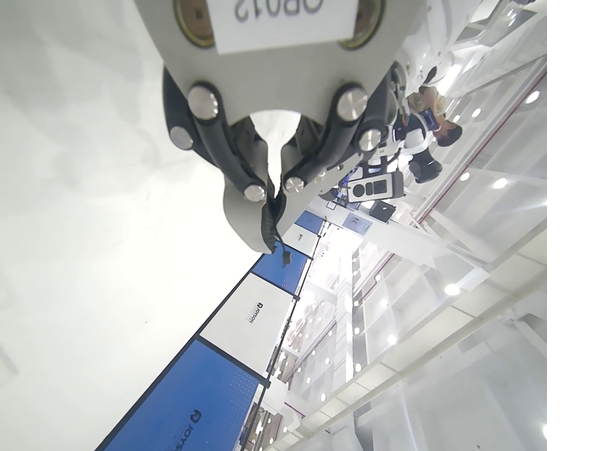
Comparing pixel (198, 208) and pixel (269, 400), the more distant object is pixel (269, 400).
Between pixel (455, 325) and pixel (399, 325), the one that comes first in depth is pixel (455, 325).
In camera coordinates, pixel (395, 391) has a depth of 17.0 ft.
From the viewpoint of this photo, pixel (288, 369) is 24.6 ft away.
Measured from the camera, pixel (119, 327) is 0.7 ft away.
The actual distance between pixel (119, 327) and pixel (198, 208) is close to 0.5 ft.
